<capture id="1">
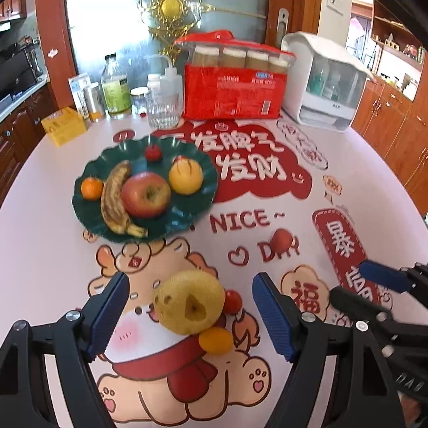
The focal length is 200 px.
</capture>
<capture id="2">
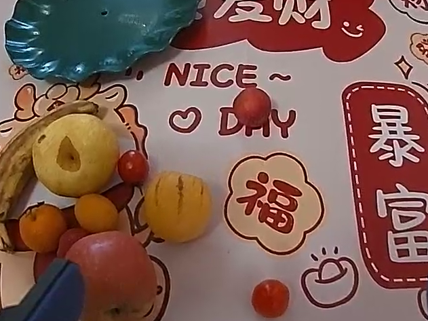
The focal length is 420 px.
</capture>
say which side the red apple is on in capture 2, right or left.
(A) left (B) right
A

